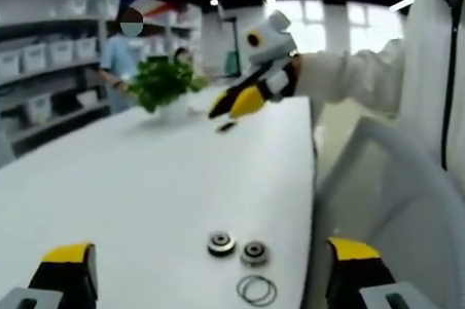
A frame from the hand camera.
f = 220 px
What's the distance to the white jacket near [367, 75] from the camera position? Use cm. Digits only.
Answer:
30.4
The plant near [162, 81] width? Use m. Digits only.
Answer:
0.278
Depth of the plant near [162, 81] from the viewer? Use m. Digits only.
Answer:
0.888
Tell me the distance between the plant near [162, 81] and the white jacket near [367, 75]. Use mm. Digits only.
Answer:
768
